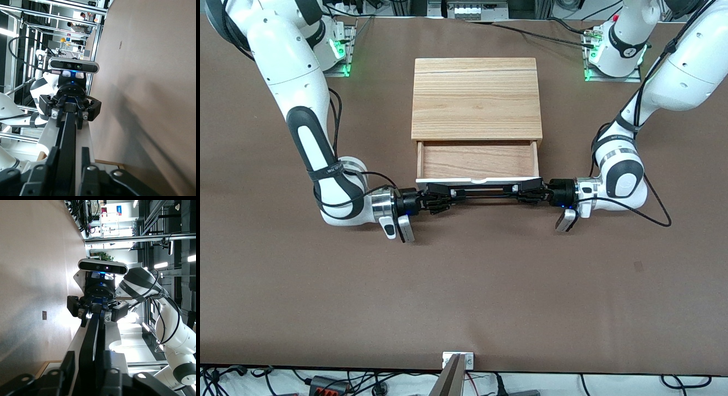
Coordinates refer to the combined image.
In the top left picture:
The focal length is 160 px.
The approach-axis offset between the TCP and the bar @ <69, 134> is 0.029 m.
